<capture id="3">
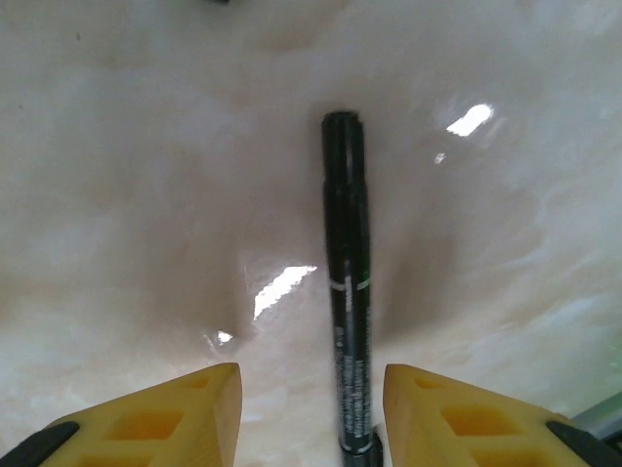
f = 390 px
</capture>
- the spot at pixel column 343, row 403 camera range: 0.10 m
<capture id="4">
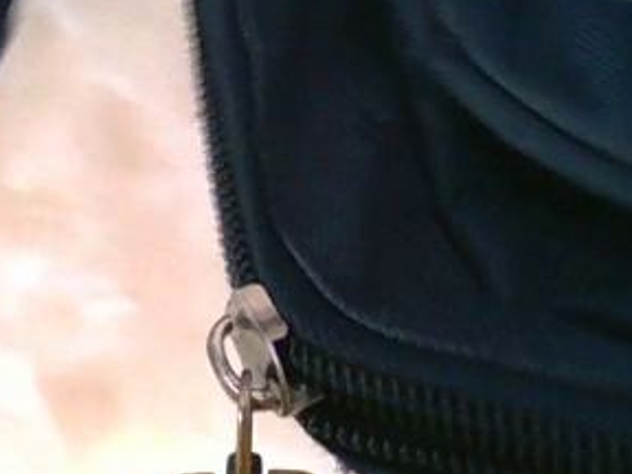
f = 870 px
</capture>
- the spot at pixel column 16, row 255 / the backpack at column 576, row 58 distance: 0.14 m
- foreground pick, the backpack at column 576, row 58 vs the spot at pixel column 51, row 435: the backpack at column 576, row 58
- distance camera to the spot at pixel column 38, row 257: 0.22 m
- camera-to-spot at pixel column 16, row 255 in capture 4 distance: 0.22 m
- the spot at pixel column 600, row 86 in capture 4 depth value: 0.17 m
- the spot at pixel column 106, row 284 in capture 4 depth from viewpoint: 0.21 m
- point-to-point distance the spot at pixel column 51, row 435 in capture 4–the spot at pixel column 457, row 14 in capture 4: 0.14 m
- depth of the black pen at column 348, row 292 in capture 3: 0.09 m
